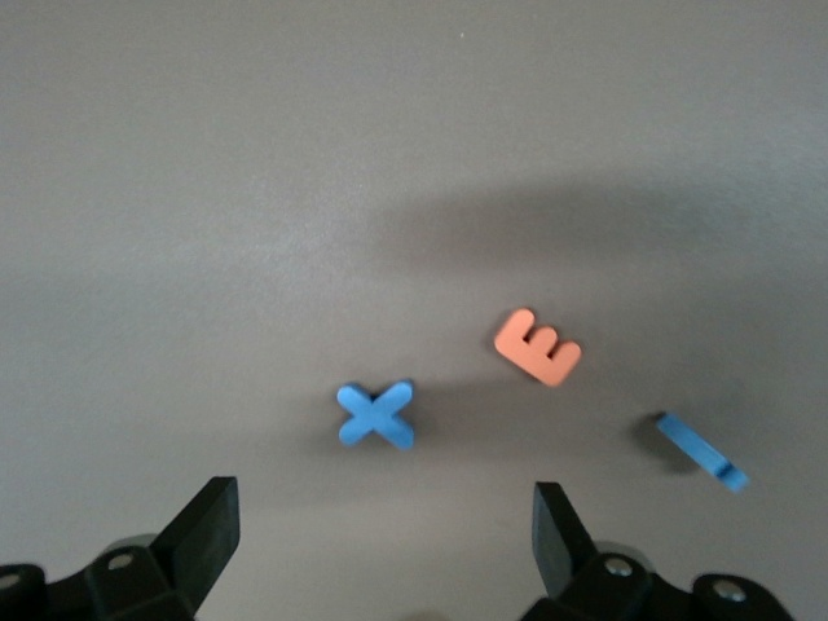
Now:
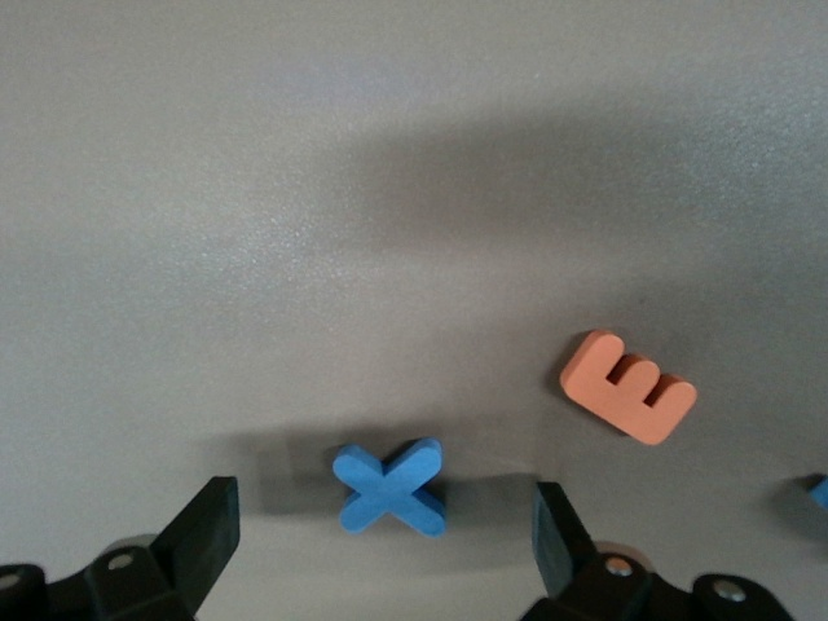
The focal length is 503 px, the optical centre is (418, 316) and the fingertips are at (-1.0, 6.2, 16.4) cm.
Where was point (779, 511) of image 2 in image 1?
[637, 437]
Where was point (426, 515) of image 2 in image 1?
[399, 431]
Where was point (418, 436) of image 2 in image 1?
[397, 378]
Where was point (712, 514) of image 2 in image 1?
[592, 437]
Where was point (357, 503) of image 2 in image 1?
[352, 424]
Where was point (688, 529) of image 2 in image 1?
[577, 448]
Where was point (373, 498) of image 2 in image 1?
[363, 419]
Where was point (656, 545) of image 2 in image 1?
[554, 461]
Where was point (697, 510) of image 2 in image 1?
[583, 434]
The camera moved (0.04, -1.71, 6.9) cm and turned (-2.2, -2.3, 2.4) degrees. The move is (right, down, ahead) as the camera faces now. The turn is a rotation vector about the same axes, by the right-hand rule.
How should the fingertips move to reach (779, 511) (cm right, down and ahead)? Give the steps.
In image 1: (637, 437)
Lens distortion: small
Without the rotation = (637, 437) rotated by (2.2, 2.3, -2.4) degrees = (664, 409)
Disparity in x = 664 - 779 = -115 px
Pixels from centre = 664 - 418 = 246 px
Depth = (focal length · move right - pixels from centre · move ahead) / disparity = (503 · 0.04 - 246 · 6.9) / (-115) = (20.12 - 1697.4) / (-115) = -1677.28 / (-115) = 14.6 cm
Right of the camera = (x - centre x) · depth / focal length = (779 - 418) · 14.6 / 503 = 10.5 cm
Down from the camera = (y - centre y) · depth / focal length = (511 - 316) · 14.6 / 503 = 5.7 cm
Offset = (right, down, depth) - fingertips = (10.5, 5.7, 14.6) - (-1.0, 6.2, 16.4) = (11.5, -0.5, -1.8) cm
Between the fingers? no
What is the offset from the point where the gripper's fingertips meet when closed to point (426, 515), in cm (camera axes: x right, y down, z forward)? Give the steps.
In image 1: (399, 431)
Lens distortion: small
Without the rotation = (399, 431) rotated by (2.2, 2.3, -2.4) degrees = (424, 411)
Disparity in y = 411 - 515 = -104 px
Pixels from centre = 411 - 316 = 95 px
Depth = (focal length · move down - pixels from centre · move ahead) / disparity = (503 · (-1.71) - 95 · 6.9) / (-104) = (-860.13 - 655.5) / (-104) = -1515.63 / (-104) = 14.6 cm
Right of the camera = (x - centre x) · depth / focal length = (426 - 418) · 14.6 / 503 = 0.2 cm
Down from the camera = (y - centre y) · depth / focal length = (515 - 316) · 14.6 / 503 = 5.8 cm
Offset = (right, down, depth) - fingertips = (0.2, 5.8, 14.6) - (-1.0, 6.2, 16.4) = (1.2, -0.4, -1.8) cm
Between the fingers? yes
